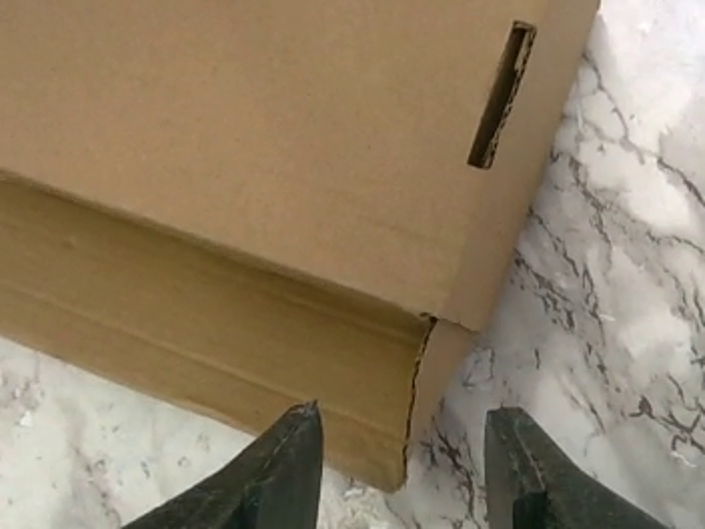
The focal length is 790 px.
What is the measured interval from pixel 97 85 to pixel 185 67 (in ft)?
0.07

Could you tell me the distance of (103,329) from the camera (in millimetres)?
207

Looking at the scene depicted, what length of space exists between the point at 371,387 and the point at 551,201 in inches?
2.66

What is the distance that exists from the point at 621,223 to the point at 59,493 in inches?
7.02

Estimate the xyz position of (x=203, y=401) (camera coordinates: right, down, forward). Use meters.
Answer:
(-0.035, 0.033, 0.192)

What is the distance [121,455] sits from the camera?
232mm

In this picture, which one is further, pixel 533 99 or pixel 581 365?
pixel 581 365

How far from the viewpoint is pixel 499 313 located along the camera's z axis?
0.20 meters

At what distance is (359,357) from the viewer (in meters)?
0.19

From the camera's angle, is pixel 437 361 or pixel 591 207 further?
pixel 591 207

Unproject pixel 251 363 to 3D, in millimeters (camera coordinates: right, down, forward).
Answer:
(-24, 24, 195)

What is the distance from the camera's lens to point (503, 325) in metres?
0.20

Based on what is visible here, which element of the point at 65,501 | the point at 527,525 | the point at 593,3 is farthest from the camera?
the point at 65,501

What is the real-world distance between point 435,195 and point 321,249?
26 millimetres

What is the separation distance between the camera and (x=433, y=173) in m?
0.16

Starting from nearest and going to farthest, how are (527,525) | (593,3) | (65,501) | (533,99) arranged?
(527,525), (533,99), (593,3), (65,501)

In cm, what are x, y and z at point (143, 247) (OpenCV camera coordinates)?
(-5.5, -0.4, 21.8)

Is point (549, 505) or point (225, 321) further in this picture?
point (225, 321)

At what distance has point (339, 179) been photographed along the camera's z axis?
0.536ft

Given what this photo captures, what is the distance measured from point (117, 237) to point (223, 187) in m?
0.06

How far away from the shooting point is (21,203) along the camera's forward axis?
23.3 centimetres

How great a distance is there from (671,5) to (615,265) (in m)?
0.07

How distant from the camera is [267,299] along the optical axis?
8.01 inches
